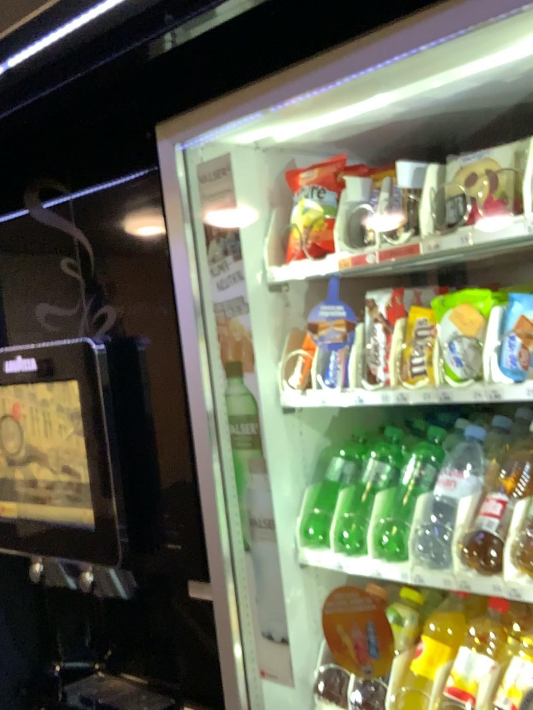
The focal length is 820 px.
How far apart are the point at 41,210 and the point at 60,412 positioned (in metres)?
0.39

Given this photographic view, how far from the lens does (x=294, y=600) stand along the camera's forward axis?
140 cm

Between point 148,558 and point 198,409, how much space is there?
0.35 m

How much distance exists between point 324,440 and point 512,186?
1.88ft

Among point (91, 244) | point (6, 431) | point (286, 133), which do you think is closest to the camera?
point (286, 133)

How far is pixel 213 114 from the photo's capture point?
3.92 ft

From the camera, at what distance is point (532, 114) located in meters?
1.34

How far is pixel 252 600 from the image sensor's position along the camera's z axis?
127 cm

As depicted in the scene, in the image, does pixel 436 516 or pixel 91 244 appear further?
pixel 91 244

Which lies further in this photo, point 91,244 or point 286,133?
point 91,244

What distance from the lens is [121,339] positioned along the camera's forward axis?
4.79 ft

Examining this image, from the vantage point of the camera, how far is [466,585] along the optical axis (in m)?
1.17

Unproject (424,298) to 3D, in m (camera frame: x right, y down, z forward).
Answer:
(0.26, -0.09, 1.35)

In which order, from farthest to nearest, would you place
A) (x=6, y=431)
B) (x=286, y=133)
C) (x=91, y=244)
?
1. (x=6, y=431)
2. (x=91, y=244)
3. (x=286, y=133)

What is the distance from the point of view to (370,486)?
1.36 metres

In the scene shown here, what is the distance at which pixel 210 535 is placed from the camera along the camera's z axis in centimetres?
133

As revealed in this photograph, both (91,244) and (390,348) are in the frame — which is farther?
(91,244)

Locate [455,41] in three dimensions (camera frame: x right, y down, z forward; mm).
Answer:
(219, -363, 970)

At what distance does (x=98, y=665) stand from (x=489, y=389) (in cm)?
117

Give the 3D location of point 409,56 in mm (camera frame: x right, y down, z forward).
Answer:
(169, -352, 989)

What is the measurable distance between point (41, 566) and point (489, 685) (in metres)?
0.97

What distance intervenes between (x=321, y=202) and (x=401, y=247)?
209mm

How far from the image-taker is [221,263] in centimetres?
126
